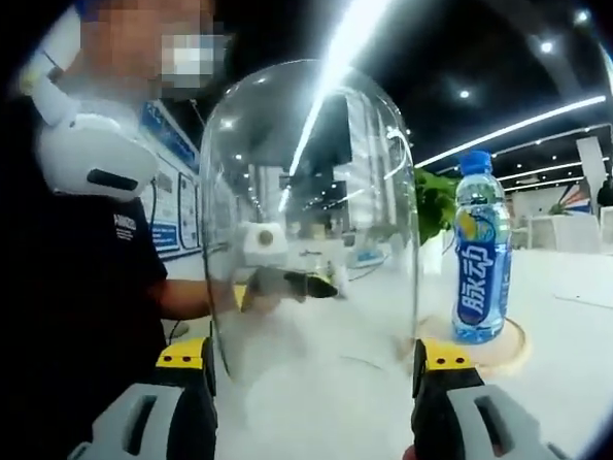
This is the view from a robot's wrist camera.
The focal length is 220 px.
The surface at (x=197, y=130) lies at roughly 3.065 meters from the camera.
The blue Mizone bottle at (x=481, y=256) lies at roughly 0.161 meters from the camera.
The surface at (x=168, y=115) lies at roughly 2.105 meters from the camera.
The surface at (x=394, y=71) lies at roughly 2.016 meters from the camera.
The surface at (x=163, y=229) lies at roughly 2.160 meters from the camera.
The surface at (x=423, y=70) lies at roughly 1.860 meters from the camera.
